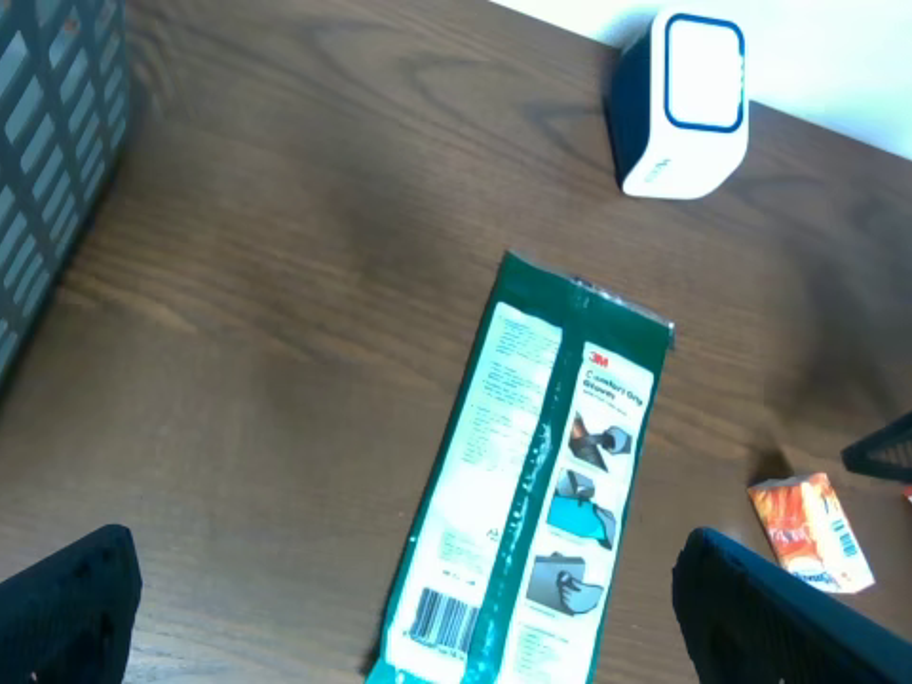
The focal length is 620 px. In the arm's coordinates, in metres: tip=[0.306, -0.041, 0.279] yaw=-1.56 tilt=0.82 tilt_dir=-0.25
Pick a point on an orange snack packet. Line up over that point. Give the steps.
Orange snack packet: at (798, 506)
Spot straight below the gripper: (264, 554)
Error right in the image ≈ 0.348 m
Error up in the image ≈ 0.033 m
Image right, in the arm's axes = (cos(yaw), sin(yaw)) = (cos(-1.56), sin(-1.56)) = (0.011, -1.000)
Image up, in the arm's axes = (-sin(yaw), cos(yaw)) = (1.000, 0.011)
Move = error right · image right + error up · image up = 0.348 · (0.011, -1.000) + 0.033 · (1.000, 0.011) = (0.037, -0.348) m
Goal = tip + move = (0.306, -0.041) + (0.037, -0.348) = (0.343, -0.389) m
Distance to move = √(0.037² + (-0.348)²) = 0.350 m
Lined up before moving (within 0.02 m)? 0.350 ≥ 0.02, so no
